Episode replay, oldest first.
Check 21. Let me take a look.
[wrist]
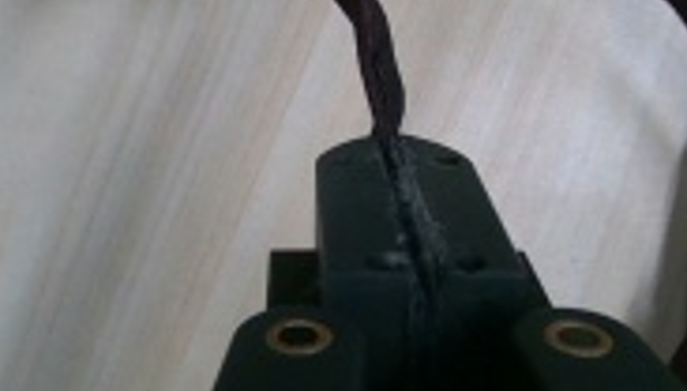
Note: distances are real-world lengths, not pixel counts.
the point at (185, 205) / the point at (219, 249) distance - 0.013 meters
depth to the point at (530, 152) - 0.200 meters
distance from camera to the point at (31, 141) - 0.184 meters
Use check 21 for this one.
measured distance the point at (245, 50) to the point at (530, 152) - 0.073 meters
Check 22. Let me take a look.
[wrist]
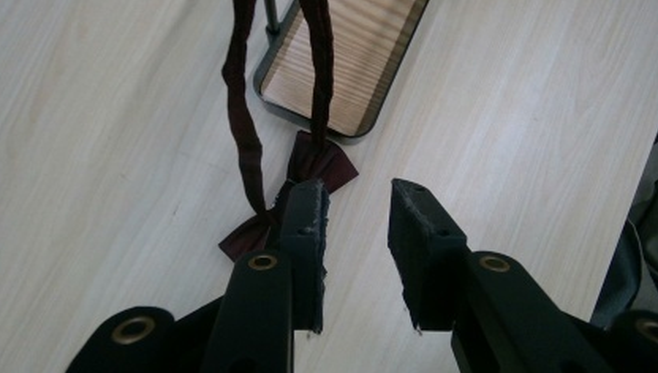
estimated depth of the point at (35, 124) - 0.283 meters
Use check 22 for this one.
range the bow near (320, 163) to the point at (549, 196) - 0.195 meters
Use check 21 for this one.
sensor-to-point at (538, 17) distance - 0.204 meters
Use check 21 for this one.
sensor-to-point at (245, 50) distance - 0.193 meters
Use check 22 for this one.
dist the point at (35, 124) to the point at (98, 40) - 0.088 meters
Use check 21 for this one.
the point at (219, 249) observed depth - 0.188 meters
